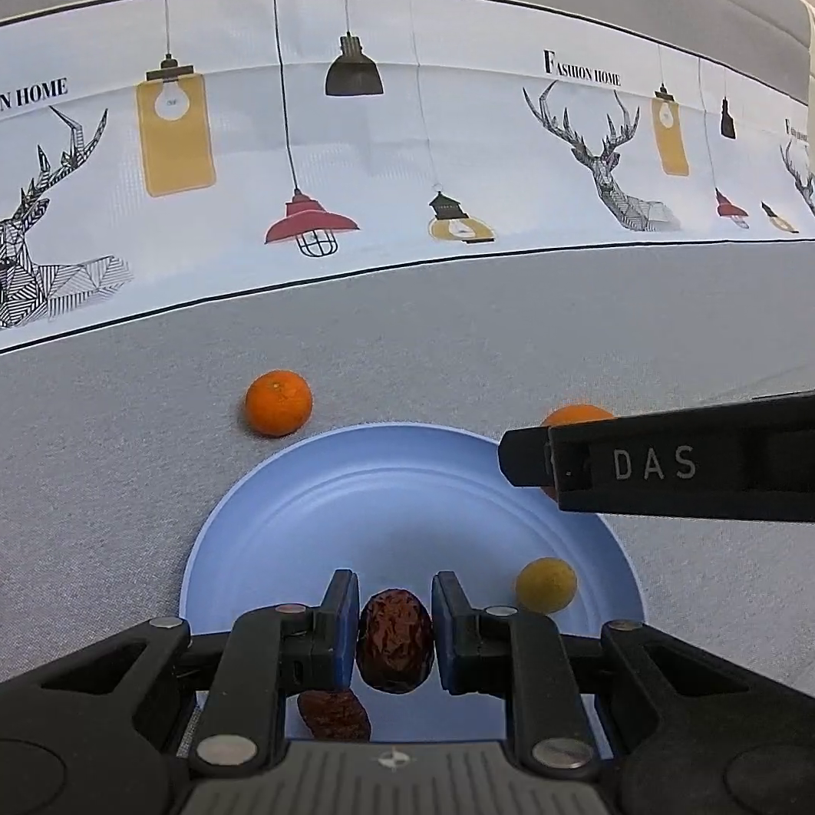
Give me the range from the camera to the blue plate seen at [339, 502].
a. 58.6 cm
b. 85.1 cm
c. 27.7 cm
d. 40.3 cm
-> c
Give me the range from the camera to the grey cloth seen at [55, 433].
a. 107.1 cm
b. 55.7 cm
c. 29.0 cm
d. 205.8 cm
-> c
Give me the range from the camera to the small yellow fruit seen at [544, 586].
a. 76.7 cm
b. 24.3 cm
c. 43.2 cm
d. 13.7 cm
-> b
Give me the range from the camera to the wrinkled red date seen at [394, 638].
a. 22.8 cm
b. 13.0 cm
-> b
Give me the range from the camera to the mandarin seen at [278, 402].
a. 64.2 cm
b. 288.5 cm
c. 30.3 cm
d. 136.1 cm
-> c
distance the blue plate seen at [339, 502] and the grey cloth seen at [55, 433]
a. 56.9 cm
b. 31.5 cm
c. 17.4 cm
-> c
